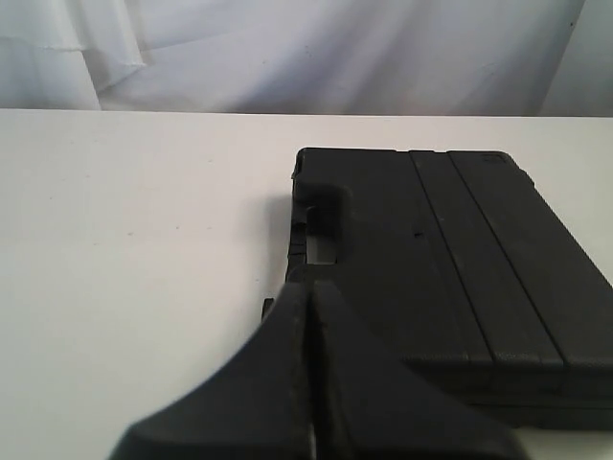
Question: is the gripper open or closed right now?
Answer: looks closed

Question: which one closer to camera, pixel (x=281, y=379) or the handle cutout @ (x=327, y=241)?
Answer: Pixel (x=281, y=379)

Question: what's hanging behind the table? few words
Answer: a white sheet or curtain

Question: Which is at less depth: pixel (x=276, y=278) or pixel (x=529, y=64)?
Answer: Pixel (x=276, y=278)

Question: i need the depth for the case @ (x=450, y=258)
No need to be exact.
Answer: Around 0.33 metres

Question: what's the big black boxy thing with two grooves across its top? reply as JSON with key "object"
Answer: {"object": "hard plastic case"}

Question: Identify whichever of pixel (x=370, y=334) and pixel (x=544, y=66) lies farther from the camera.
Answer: Pixel (x=544, y=66)

